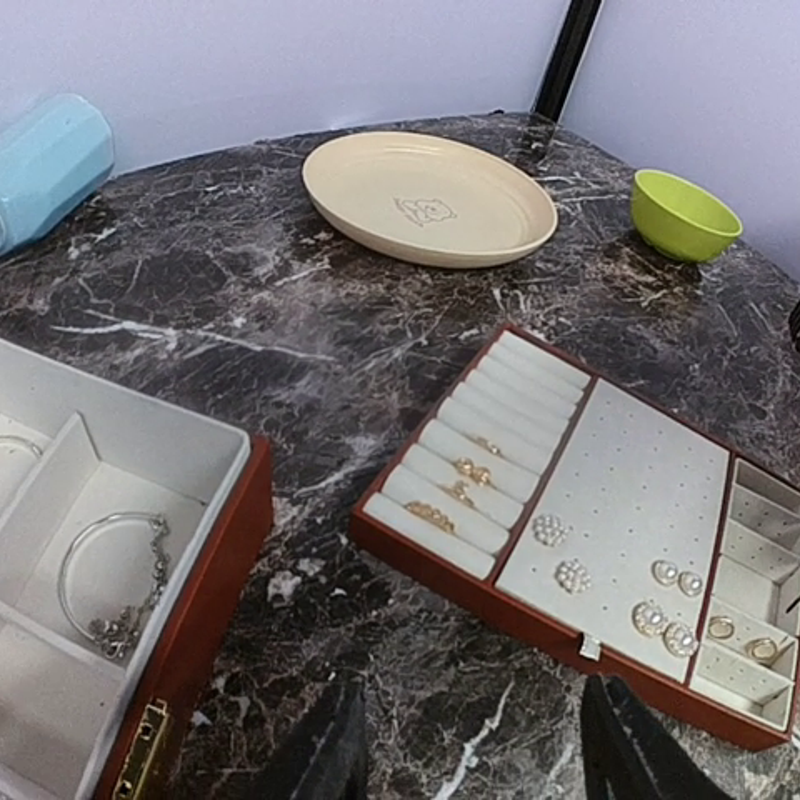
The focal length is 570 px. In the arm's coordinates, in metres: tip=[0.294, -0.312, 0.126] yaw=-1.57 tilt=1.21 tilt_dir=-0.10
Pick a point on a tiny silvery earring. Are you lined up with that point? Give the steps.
Tiny silvery earring: at (664, 570)
Where the gripper would land, going straight down: (390, 778)
Error right in the image ≈ 0.108 m
Error up in the image ≈ 0.083 m
Image right, in the arm's axes = (cos(yaw), sin(yaw)) = (cos(-1.57), sin(-1.57)) = (0.001, -1.000)
Image up, in the arm's axes = (-sin(yaw), cos(yaw)) = (1.000, 0.001)
Move = error right × image right + error up × image up = 0.108 × (0.001, -1.000) + 0.083 × (1.000, 0.001) = (0.083, -0.108) m
New position = tip + move = (0.294, -0.312) + (0.083, -0.108) = (0.377, -0.420) m
Length of the move = √(0.083² + (-0.108)²) = 0.136 m
Lined up (within 0.02 m)? 0.136 ≥ 0.02, so no
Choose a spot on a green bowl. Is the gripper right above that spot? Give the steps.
Green bowl: at (682, 220)
Where the gripper would land, going straight down: (390, 778)
Error right in the image ≈ 0.203 m
Error up in the image ≈ 0.394 m
Image right, in the arm's axes = (cos(yaw), sin(yaw)) = (cos(-1.57), sin(-1.57)) = (0.001, -1.000)
Image up, in the arm's axes = (-sin(yaw), cos(yaw)) = (1.000, 0.001)
Move = error right × image right + error up × image up = 0.203 × (0.001, -1.000) + 0.394 × (1.000, 0.001) = (0.394, -0.203) m
New position = tip + move = (0.294, -0.312) + (0.394, -0.203) = (0.688, -0.515) m
Length of the move = √(0.394² + (-0.203)²) = 0.443 m
Lined up (within 0.02 m)? 0.443 ≥ 0.02, so no
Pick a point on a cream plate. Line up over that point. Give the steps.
Cream plate: at (430, 200)
Where the gripper would land, going straight down: (390, 778)
Error right in the image ≈ -0.004 m
Error up in the image ≈ 0.401 m
Image right, in the arm's axes = (cos(yaw), sin(yaw)) = (cos(-1.57), sin(-1.57)) = (0.001, -1.000)
Image up, in the arm's axes = (-sin(yaw), cos(yaw)) = (1.000, 0.001)
Move = error right × image right + error up × image up = -0.004 × (0.001, -1.000) + 0.401 × (1.000, 0.001) = (0.401, 0.004) m
New position = tip + move = (0.294, -0.312) + (0.401, 0.004) = (0.695, -0.308) m
Length of the move = √(0.401² + 0.004²) = 0.401 m
Lined up before the move (within 0.02 m)? 0.401 ≥ 0.02, so no
